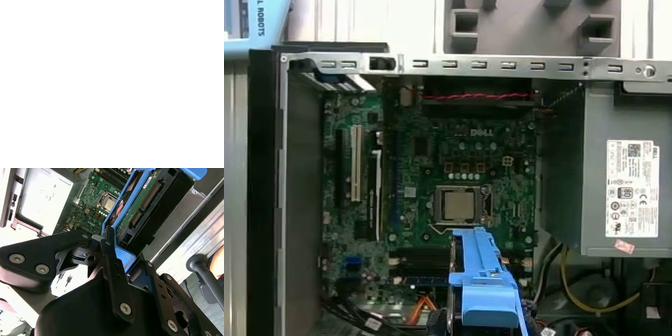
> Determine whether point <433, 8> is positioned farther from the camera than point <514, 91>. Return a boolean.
True
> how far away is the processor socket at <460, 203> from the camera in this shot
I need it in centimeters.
44.4 centimetres.
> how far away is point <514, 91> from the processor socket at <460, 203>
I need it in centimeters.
17.3 centimetres.
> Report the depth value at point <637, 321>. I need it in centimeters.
40.0 centimetres.
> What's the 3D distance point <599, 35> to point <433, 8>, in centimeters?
19.3 centimetres.
